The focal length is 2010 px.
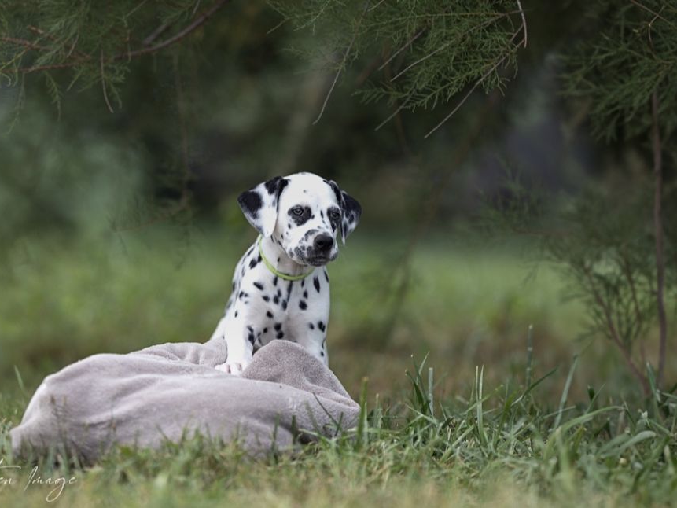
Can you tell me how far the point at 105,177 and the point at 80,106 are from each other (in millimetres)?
4225

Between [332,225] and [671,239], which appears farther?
[671,239]

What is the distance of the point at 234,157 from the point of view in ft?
56.8

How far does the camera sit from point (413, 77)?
7.10m

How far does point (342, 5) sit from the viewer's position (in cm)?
698

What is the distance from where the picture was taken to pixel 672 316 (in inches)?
450

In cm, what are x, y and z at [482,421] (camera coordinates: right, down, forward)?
(49, 57, 685)

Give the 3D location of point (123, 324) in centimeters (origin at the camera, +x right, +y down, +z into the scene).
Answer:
(-158, 52, 1479)

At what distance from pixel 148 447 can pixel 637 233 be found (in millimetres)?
4478

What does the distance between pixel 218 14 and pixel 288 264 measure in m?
2.92

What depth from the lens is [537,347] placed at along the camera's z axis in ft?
45.7

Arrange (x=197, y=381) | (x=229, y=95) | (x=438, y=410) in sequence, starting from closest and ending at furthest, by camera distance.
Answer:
(x=197, y=381) → (x=438, y=410) → (x=229, y=95)

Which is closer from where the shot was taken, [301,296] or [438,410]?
[301,296]

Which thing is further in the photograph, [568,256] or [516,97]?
[516,97]

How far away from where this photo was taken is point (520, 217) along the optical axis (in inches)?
375

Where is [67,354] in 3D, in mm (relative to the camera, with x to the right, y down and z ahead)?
(-1811, 669, 13449)

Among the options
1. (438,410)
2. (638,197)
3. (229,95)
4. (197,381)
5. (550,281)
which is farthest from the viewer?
(550,281)

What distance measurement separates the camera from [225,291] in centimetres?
1467

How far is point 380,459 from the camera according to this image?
596cm

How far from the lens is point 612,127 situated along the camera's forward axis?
8537 millimetres

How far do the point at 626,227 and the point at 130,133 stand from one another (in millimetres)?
3504

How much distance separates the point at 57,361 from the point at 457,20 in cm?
690

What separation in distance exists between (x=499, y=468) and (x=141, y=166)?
7.91 metres
